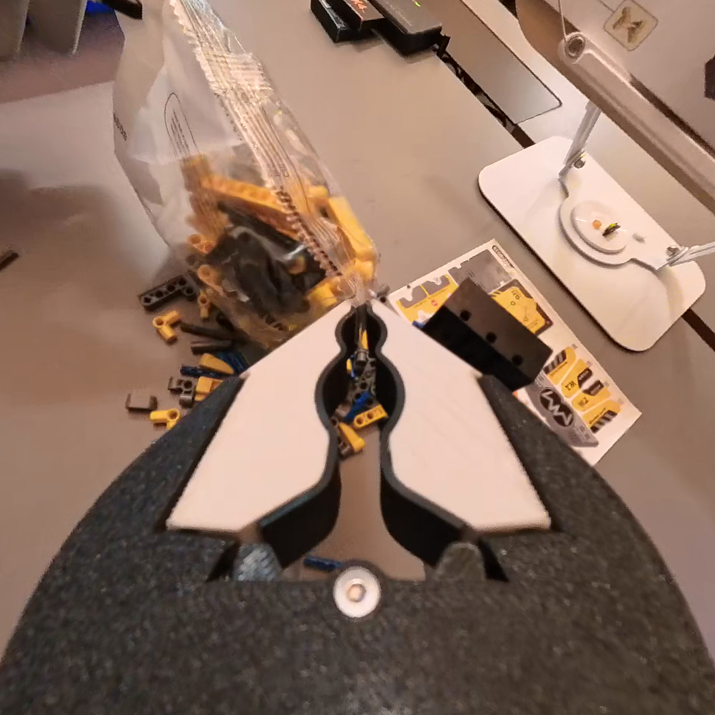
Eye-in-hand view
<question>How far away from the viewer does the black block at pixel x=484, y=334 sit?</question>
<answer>Approx. 18.8 cm</answer>
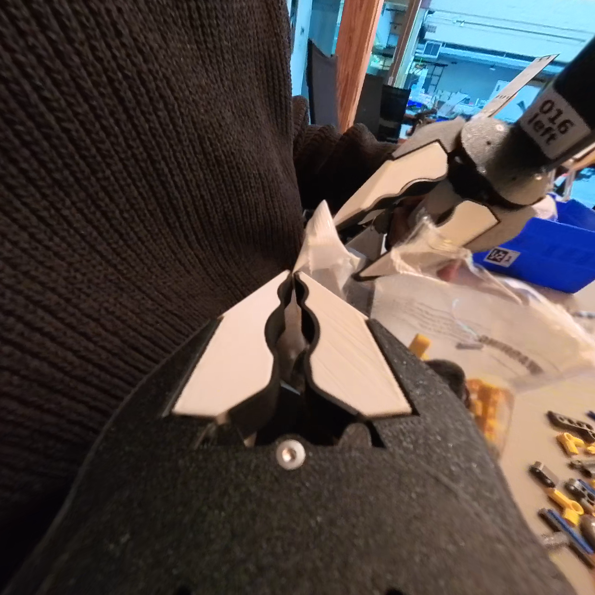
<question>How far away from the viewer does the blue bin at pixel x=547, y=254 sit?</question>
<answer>Approx. 39.0 cm</answer>
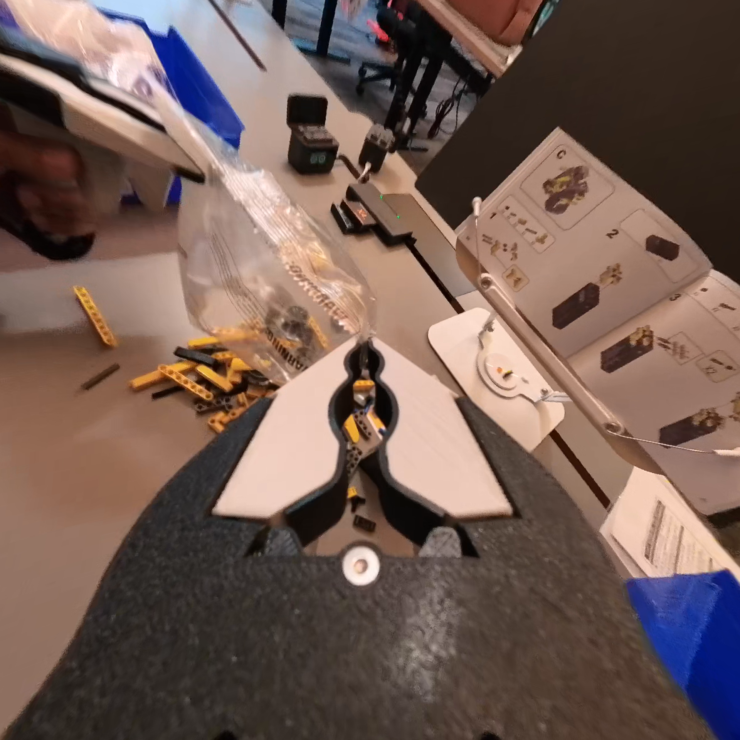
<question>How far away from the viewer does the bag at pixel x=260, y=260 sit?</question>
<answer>Approx. 15.3 cm</answer>
